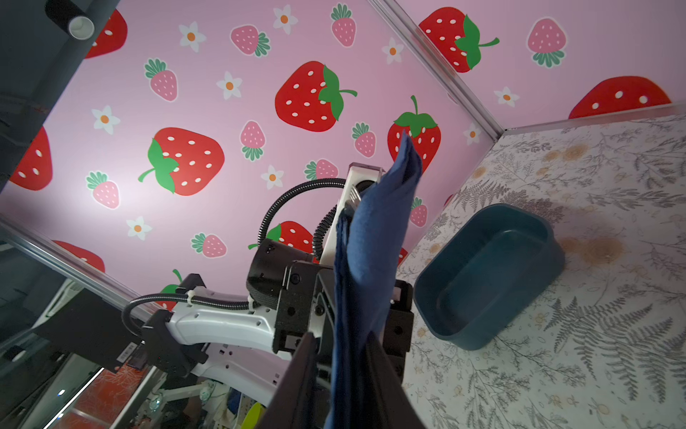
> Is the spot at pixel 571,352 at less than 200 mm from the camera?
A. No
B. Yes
A
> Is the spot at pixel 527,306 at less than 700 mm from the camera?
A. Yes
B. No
A
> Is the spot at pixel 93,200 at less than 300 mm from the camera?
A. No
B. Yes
A
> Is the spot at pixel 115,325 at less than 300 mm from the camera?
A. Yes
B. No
B
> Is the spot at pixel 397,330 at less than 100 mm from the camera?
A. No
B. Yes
A
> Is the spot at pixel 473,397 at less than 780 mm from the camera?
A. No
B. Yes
B
